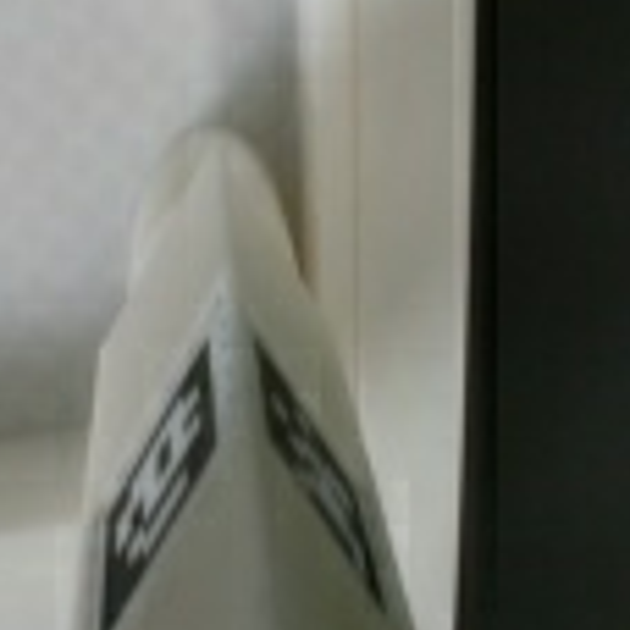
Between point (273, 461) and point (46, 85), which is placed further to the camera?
point (46, 85)

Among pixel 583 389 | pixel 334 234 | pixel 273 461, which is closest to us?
pixel 273 461

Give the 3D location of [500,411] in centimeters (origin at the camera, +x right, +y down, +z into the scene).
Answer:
(4.2, 1.2, 20.2)

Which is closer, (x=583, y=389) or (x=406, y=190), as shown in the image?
(x=406, y=190)

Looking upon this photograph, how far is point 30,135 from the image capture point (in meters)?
0.171

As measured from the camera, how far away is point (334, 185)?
158 mm

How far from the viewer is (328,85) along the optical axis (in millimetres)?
154

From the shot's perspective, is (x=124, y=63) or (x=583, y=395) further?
(x=583, y=395)

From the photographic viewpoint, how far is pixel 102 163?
174mm

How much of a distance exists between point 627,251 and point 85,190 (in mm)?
118

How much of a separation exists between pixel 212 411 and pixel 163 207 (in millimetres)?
75

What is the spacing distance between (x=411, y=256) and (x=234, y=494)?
0.274ft

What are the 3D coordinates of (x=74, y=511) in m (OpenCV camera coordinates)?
(-0.046, 0.021, 0.164)

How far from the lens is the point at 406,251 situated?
0.162 metres

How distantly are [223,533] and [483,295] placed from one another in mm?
123

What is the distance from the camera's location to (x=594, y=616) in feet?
0.711

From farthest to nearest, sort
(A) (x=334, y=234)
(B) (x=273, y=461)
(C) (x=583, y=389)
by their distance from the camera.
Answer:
1. (C) (x=583, y=389)
2. (A) (x=334, y=234)
3. (B) (x=273, y=461)

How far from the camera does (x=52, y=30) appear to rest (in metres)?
0.168

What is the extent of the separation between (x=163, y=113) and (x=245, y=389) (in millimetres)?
87

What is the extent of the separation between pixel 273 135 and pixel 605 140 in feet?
0.234

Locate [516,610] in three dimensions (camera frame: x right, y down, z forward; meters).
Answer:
(0.048, 0.040, 0.213)

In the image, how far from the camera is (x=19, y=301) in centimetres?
17.7

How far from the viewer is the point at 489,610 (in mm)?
212
